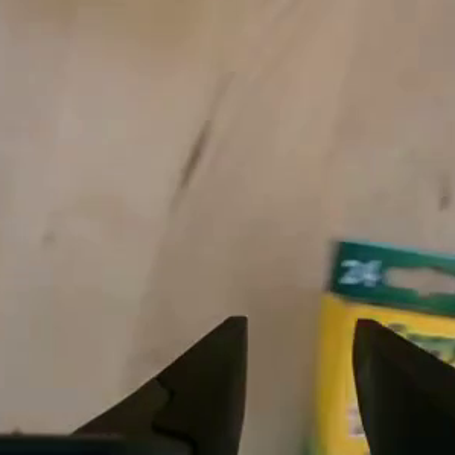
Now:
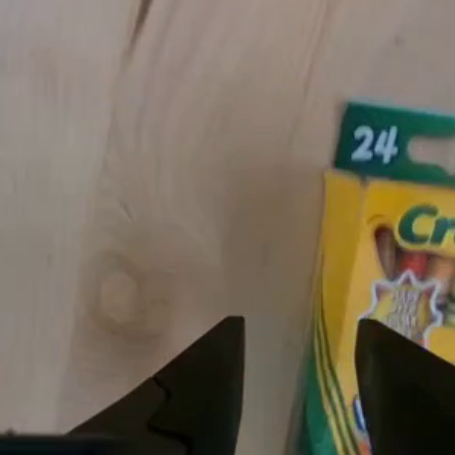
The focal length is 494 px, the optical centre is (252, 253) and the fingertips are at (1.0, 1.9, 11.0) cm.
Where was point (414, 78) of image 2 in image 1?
[391, 223]
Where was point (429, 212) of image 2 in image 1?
[400, 329]
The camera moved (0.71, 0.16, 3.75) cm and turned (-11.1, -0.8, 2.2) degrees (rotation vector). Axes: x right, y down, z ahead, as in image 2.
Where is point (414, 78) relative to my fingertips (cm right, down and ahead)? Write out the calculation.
Same point in image 1: (391, 223)
Lens distortion: small
With the camera's turn undone = (391, 223) rotated by (11.1, 0.8, -2.2) degrees = (400, 118)
Disparity in y = 118 - 78 = 40 px
Pixels from centre = 118 - 253 = -135 px
Depth = (focal length × move down - pixels from centre × move ahead) / disparity = (494 × 0.16 - (-135) × 3.75) / 40 = (79.04 - (-506.25)) / 40 = 585.29 / 40 = 14.6 cm
Right of the camera = (x - centre x) × depth / focal length = (414 - 252) × 14.6 / 494 = 4.8 cm
Down from the camera = (y - centre y) × depth / focal length = (78 - 253) × 14.6 / 494 = -5.2 cm
From the fingertips = (right, down, depth) - fingertips = (4.8, -5.2, 14.6) - (1.0, 1.9, 11.0) = (3.8, -7.1, 3.6) cm
Would closing now pinch that exact spot? no
